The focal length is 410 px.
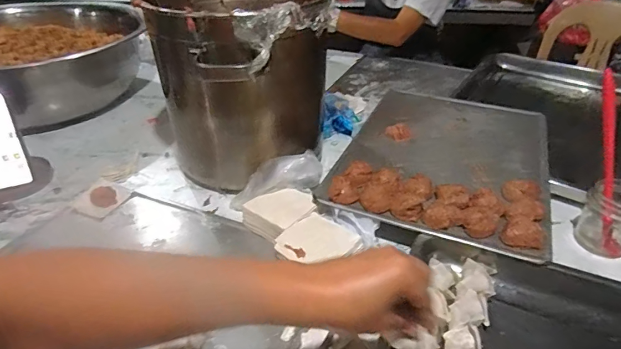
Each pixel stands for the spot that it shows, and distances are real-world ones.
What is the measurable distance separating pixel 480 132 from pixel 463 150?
0.272 feet

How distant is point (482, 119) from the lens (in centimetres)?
83.3

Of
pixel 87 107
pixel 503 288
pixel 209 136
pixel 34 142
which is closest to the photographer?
pixel 503 288

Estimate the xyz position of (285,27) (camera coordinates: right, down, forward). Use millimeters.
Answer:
(-33, -190, 525)

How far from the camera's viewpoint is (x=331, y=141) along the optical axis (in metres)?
0.84

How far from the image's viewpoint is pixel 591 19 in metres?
1.63

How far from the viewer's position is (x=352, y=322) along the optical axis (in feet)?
1.00

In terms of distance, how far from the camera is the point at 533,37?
1864 millimetres

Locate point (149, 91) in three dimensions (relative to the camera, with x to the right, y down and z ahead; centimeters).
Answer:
(-42.0, -21.8, 106.2)

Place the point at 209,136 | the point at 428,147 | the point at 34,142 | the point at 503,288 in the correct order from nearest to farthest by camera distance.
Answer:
the point at 503,288, the point at 209,136, the point at 428,147, the point at 34,142

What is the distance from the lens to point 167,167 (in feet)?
2.50

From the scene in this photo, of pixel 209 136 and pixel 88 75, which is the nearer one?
pixel 209 136

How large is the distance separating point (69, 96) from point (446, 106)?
0.81m

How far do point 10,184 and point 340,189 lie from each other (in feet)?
1.89

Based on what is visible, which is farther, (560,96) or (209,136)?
(560,96)

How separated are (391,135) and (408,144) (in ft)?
0.13

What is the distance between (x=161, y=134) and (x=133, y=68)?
0.807 feet

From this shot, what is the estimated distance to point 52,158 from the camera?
787mm

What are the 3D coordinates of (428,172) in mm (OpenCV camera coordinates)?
(199, -4, 687)

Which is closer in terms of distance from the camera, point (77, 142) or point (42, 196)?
point (42, 196)

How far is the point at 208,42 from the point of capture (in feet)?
1.78

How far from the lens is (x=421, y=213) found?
22.40 inches

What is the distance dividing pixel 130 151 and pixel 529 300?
2.402 ft
